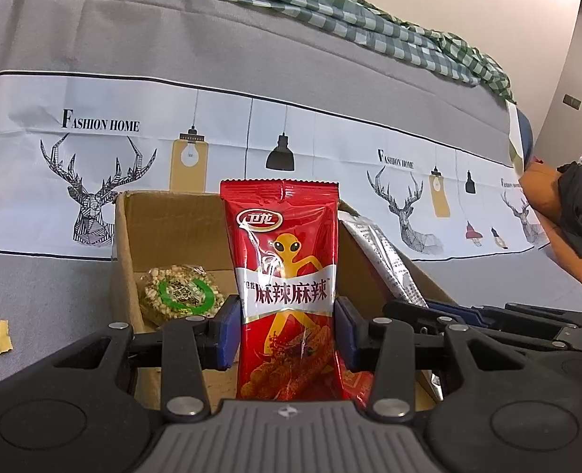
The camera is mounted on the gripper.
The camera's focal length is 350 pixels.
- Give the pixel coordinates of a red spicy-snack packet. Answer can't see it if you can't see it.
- x=286, y=263
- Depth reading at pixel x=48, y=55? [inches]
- 15.0 inches
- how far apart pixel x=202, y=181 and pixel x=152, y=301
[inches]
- 11.7 inches
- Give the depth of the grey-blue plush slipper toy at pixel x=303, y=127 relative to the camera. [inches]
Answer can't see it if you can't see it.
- can't see it
